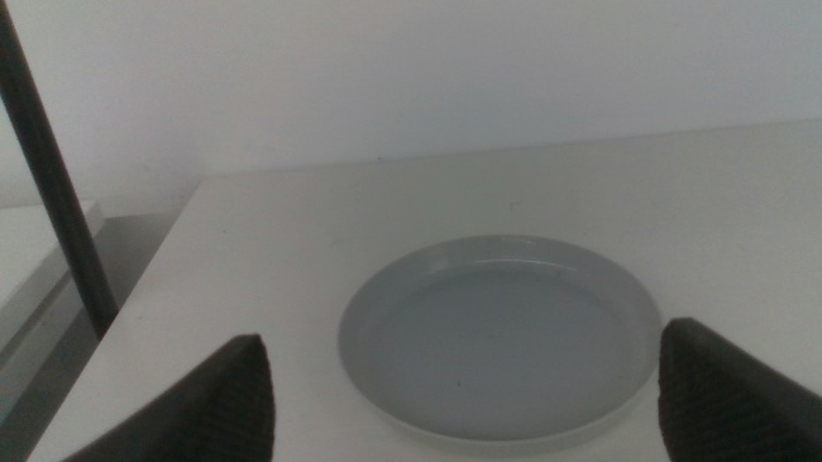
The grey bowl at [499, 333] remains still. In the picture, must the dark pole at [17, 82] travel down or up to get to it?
down
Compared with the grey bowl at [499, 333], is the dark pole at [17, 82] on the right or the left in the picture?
left
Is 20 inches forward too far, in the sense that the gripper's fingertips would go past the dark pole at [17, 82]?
yes
